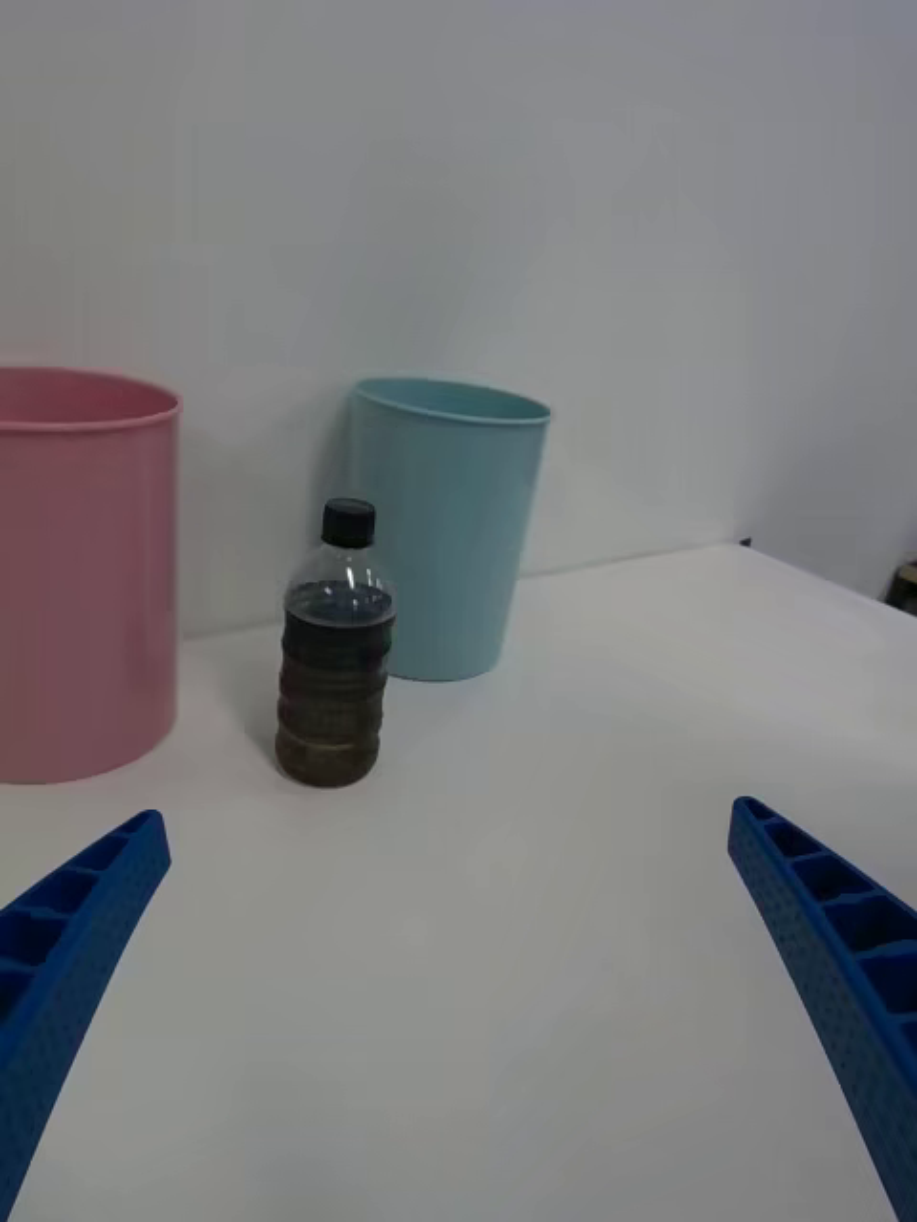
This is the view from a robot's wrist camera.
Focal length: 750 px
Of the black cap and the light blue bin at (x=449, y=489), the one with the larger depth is the light blue bin.
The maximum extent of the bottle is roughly 7.3 inches.
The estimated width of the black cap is 1.2 inches.
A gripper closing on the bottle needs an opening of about 2.5 inches.
